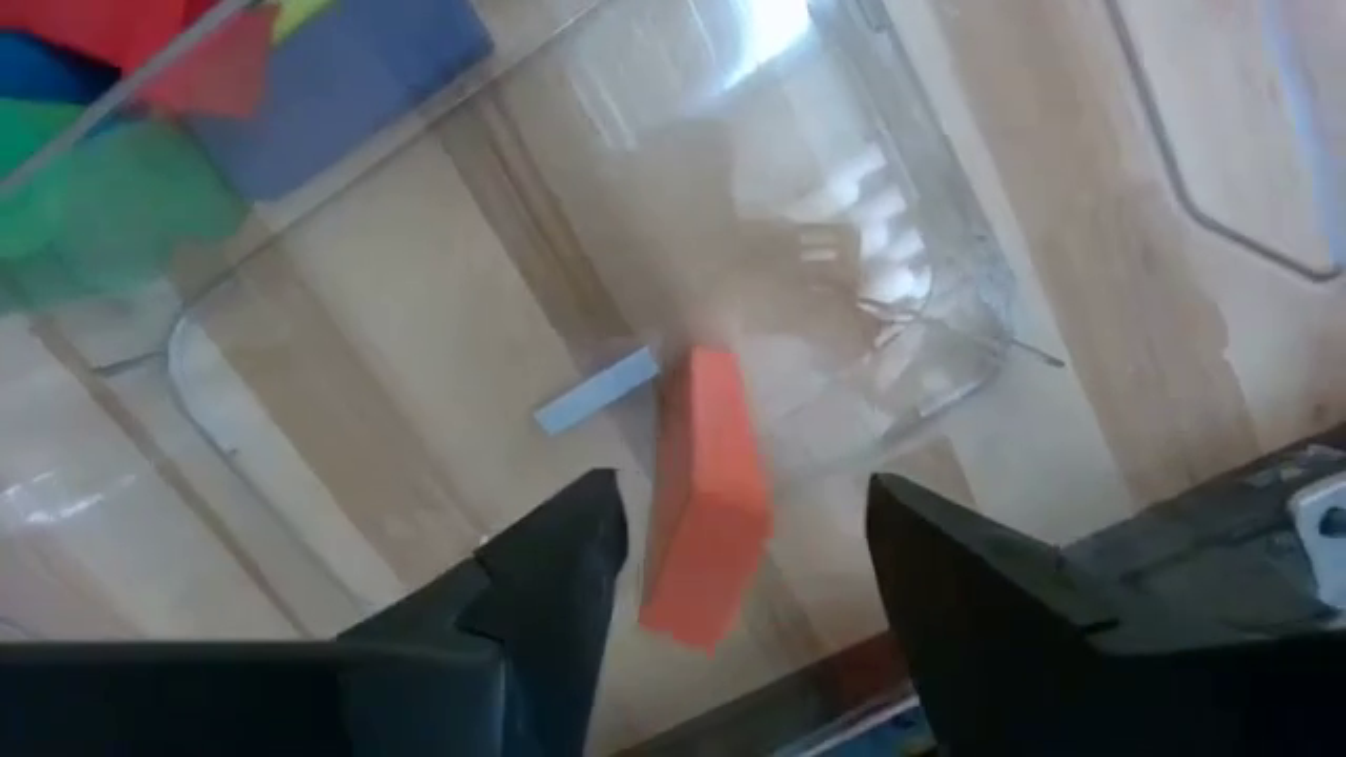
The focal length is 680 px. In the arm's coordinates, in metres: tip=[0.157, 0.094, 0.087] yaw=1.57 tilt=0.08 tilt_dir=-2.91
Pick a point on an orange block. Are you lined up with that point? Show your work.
Orange block: at (701, 495)
Going straight down, the gripper lands at: (736, 403)
Gap right in the image ~ -0.008 m
Gap up in the image ~ -0.005 m
Image right, in the arm's axes = (cos(yaw), sin(yaw)) = (cos(1.57), sin(1.57)) = (0.001, 1.000)
Image up, in the arm's axes = (-sin(yaw), cos(yaw)) = (-1.000, 0.001)
Move = gap right * image right + gap up * image up = -0.008 * (0.001, 1.000) + (-0.005) * (-1.000, 0.001) = (0.005, -0.008) m
New position = tip + move = (0.157, 0.094) + (0.005, -0.008) = (0.162, 0.086) m
Length of the move = sqrt(0.005**2 + (-0.008)**2) = 0.009 m
Lined up (within 0.02 m)? 0.009 < 0.02, so yes
